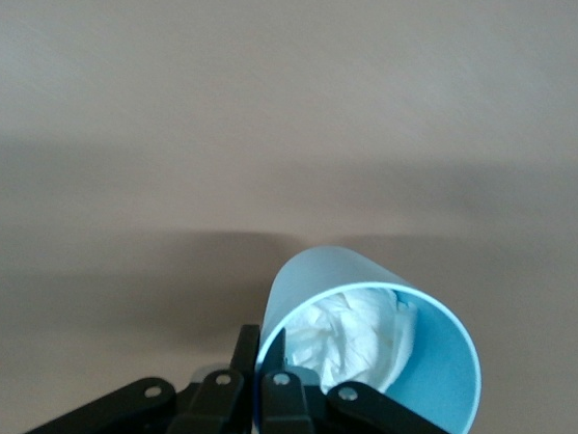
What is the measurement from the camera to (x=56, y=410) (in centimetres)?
24.7

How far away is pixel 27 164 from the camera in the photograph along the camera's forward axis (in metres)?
0.21

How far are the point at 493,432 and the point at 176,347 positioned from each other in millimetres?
237

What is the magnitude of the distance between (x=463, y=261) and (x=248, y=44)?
187 millimetres

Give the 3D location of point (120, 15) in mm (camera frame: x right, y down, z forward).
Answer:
(-86, -104, 204)

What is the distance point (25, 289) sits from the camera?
22.8 cm

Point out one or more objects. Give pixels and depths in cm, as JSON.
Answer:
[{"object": "cup", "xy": [408, 375], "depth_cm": 18.0}]

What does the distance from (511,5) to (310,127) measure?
135 millimetres

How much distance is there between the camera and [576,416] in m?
0.30

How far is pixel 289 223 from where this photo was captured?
24.0 cm

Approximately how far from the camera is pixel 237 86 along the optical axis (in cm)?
21.9

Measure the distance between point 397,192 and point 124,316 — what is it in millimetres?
181

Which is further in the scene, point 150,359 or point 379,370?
point 150,359

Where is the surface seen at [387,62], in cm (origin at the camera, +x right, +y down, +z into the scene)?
(5.6, -8.8, 22.7)

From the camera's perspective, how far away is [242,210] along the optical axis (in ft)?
0.77

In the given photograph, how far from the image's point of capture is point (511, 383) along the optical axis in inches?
11.30

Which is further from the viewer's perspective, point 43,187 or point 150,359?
point 150,359

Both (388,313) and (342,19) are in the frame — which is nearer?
(388,313)
